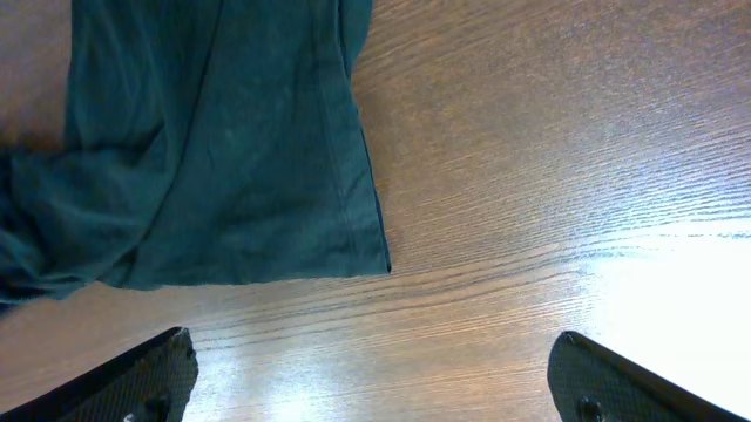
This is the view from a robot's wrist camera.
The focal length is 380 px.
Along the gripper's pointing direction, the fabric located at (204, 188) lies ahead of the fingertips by 21.8 cm.
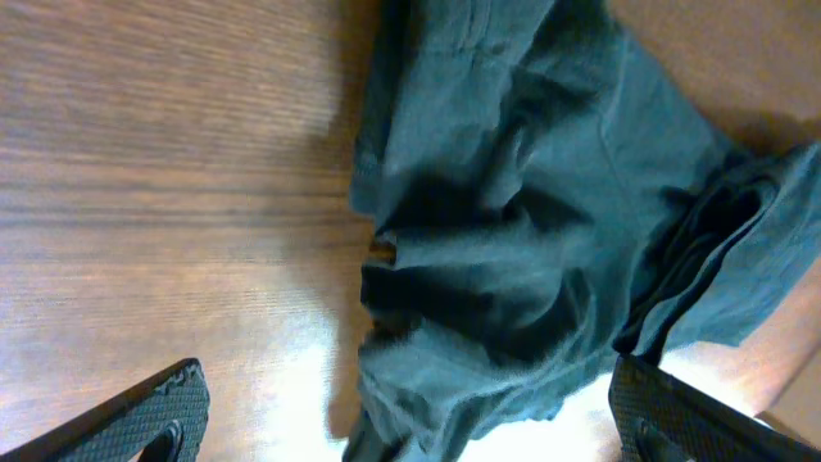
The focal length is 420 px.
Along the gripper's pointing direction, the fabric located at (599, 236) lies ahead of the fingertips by 13.9 cm.
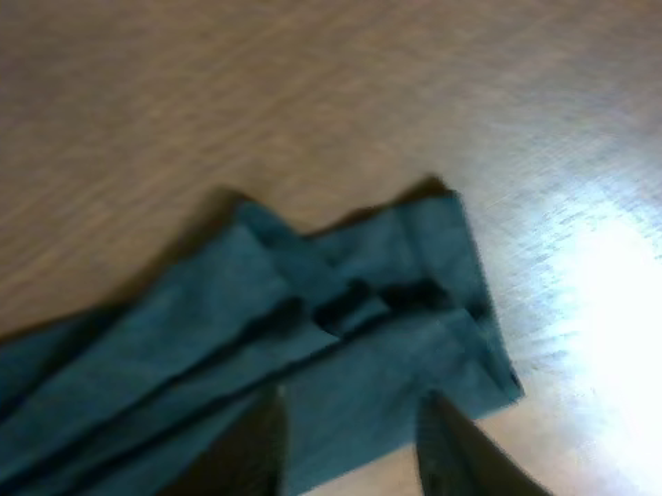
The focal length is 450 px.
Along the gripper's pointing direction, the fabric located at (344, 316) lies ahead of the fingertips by 10.5 cm.
